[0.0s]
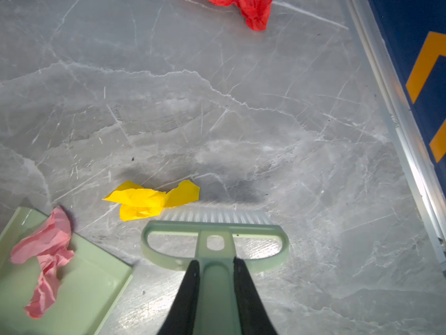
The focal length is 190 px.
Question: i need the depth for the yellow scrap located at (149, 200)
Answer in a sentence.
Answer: The distance from the camera to the yellow scrap located at (149, 200) is 19.1 cm.

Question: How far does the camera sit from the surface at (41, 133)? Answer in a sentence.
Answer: Looking through the camera, the surface at (41, 133) is about 19.1 cm away.

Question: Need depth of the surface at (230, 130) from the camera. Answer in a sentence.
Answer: From where the picture was taken, the surface at (230, 130) is about 20.5 cm away.

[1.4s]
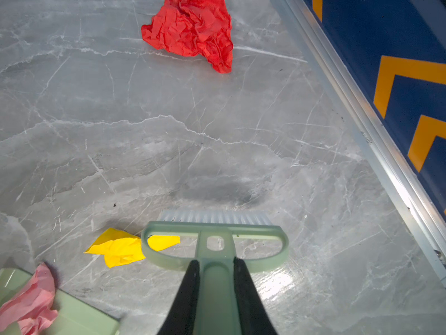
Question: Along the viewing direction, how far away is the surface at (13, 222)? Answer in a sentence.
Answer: Seen from the camera, the surface at (13, 222) lies at a depth of 19.4 cm.

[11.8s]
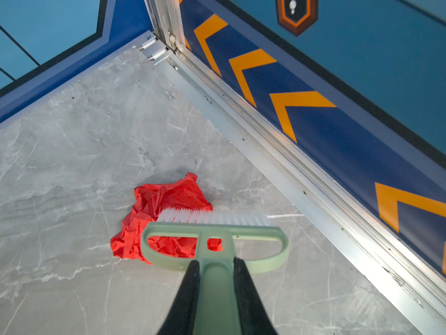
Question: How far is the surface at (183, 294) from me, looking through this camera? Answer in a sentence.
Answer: The surface at (183, 294) is at a depth of 6.6 cm.

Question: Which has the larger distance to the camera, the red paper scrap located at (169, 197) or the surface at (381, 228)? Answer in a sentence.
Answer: Of the red paper scrap located at (169, 197) and the surface at (381, 228), the more distant from the viewpoint is the surface at (381, 228).

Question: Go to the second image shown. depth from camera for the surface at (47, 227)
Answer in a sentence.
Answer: The distance from the camera to the surface at (47, 227) comes out to 19.6 cm.

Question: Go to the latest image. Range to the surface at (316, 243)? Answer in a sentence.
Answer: The distance from the camera to the surface at (316, 243) is 20.4 cm.

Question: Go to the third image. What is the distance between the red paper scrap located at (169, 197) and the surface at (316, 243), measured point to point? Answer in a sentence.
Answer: A straight line from the red paper scrap located at (169, 197) to the surface at (316, 243) would be 16.1 cm long.

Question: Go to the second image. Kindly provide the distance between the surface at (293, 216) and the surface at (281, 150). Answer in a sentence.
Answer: distance from the surface at (293, 216) to the surface at (281, 150) is roughly 7.0 cm

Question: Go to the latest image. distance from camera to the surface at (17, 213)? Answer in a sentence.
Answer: The surface at (17, 213) is at a depth of 20.3 cm.

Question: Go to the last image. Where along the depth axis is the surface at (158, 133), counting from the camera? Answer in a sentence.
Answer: The distance between the lens and the surface at (158, 133) is 23.9 cm.

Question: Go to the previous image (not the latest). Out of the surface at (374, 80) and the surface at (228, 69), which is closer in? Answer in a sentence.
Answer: In the comparison between the surface at (374, 80) and the surface at (228, 69), the closer to the camera is the surface at (228, 69).

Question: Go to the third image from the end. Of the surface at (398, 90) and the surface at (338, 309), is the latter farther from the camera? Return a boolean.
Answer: false

